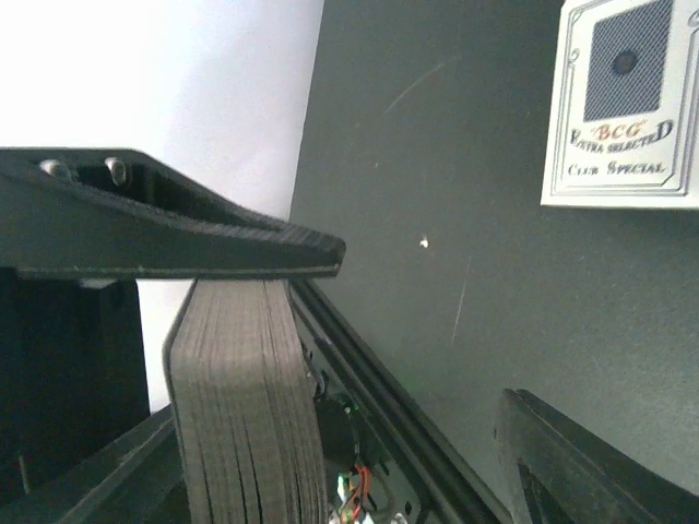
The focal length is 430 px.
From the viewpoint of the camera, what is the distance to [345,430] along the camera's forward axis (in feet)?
1.161

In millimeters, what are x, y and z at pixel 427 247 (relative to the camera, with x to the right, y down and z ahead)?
(57, -11, 299)

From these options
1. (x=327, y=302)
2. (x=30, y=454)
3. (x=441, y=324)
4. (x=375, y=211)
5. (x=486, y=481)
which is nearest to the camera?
(x=30, y=454)

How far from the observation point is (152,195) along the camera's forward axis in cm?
12.2

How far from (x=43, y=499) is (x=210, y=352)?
0.026 m

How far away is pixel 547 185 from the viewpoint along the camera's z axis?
0.641 feet

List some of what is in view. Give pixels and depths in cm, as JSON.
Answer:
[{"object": "white card box", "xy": [623, 104], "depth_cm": 16.5}]

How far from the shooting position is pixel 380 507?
13.22 inches

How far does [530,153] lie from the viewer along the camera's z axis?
224mm

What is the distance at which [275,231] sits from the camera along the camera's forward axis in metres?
0.099

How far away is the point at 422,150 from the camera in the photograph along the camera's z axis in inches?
11.91

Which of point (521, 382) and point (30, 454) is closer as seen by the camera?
point (30, 454)

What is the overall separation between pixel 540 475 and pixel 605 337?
0.141 meters

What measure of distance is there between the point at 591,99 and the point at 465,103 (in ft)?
0.323

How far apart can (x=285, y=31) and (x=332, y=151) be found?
0.629 ft

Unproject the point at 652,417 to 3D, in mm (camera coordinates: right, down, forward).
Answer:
(126, 63, 174)

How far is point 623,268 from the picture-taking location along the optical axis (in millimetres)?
184

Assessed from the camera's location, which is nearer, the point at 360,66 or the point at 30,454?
the point at 30,454
